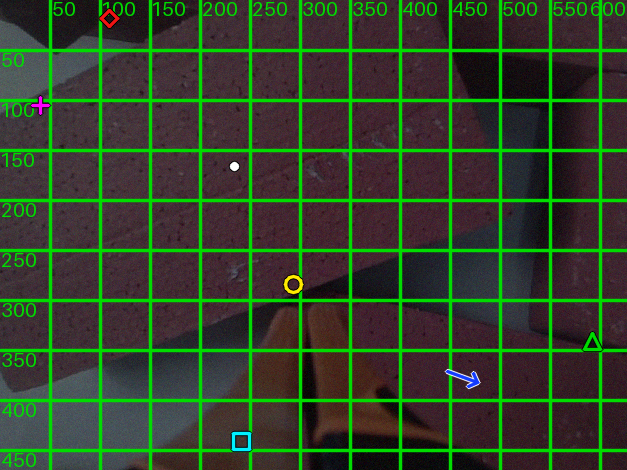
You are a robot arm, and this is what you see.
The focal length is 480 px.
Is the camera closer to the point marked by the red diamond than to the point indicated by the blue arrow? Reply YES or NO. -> NO
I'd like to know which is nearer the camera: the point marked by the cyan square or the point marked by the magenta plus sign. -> the point marked by the cyan square
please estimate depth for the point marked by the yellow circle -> around 193 millimetres
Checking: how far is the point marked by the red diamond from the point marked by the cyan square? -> around 270 millimetres
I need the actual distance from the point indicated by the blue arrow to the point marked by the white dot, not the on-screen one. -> around 133 millimetres
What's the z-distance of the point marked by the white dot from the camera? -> around 194 millimetres
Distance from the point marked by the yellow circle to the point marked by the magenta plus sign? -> around 132 millimetres
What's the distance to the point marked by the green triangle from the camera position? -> around 199 millimetres
